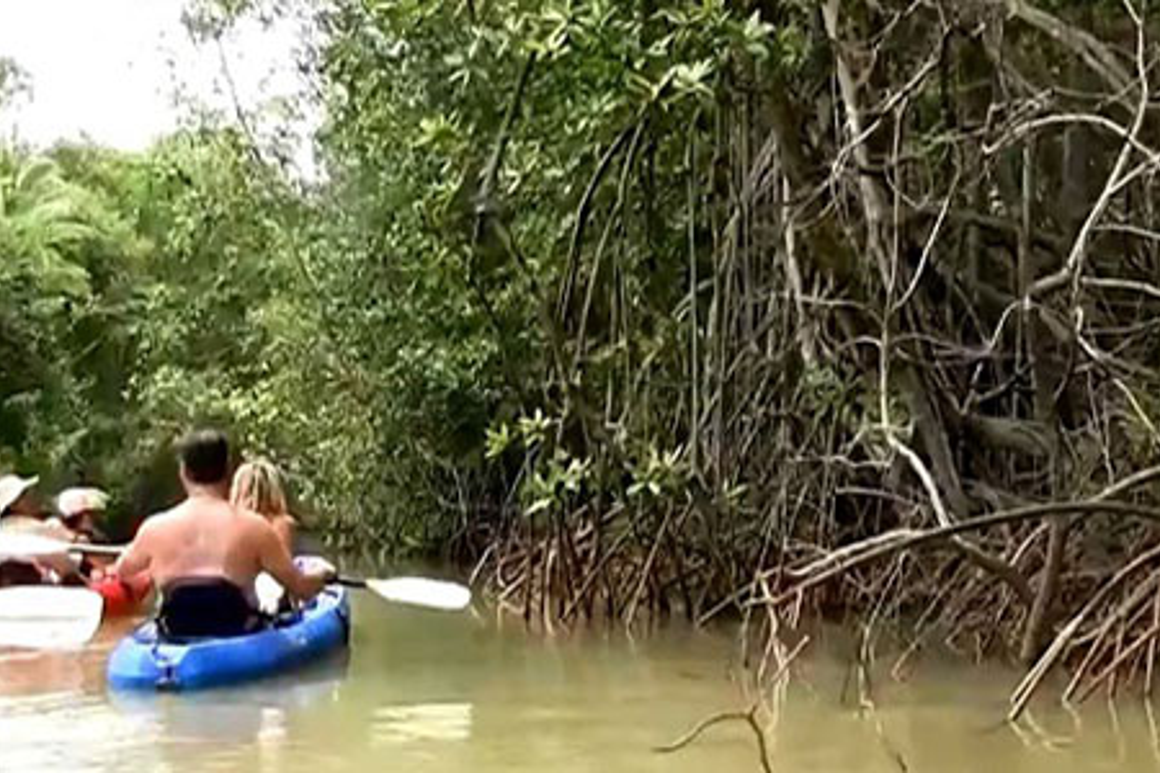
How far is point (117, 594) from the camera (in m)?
8.664
